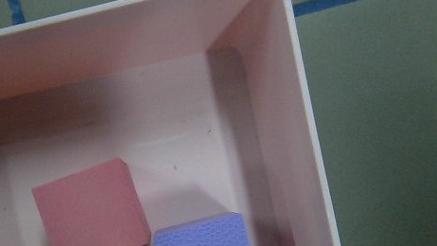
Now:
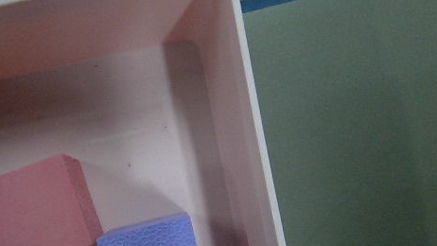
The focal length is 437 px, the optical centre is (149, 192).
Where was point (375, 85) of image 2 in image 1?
[413, 87]
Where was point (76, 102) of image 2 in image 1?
[123, 108]
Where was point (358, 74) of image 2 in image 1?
[397, 76]
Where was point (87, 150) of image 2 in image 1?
[134, 154]
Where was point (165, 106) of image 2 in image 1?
[208, 110]
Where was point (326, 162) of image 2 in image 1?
[367, 162]
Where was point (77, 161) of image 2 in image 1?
[126, 164]
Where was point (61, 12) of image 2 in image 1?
[119, 24]
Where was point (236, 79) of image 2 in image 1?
[288, 84]
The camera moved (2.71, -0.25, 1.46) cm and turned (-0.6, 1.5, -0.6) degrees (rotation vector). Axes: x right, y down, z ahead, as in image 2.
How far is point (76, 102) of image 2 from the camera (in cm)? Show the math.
In image 1: (123, 108)
Lens distortion: small
Without the rotation = (123, 108) rotated by (0.6, -1.5, 0.6) degrees = (112, 103)
Shift in x = 112 - 76 = 36 px
Pixels from centre = 112 - 149 = -37 px
Depth = (focal length * move right - pixels from centre * move ahead) / shift = (437 * 2.71 - (-37) * 1.46) / 36 = (1184.27 - (-54.02)) / 36 = 1238.29 / 36 = 34.4 cm
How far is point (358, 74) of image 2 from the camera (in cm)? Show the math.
In image 1: (397, 76)
Lens distortion: small
Without the rotation = (397, 76) rotated by (0.6, -1.5, 0.6) degrees = (384, 75)
Shift in x = 384 - 358 = 26 px
Pixels from centre = 384 - 149 = 235 px
Depth = (focal length * move right - pixels from centre * move ahead) / shift = (437 * 2.71 - 235 * 1.46) / 26 = (1184.27 - 343.1) / 26 = 841.17 / 26 = 32.4 cm
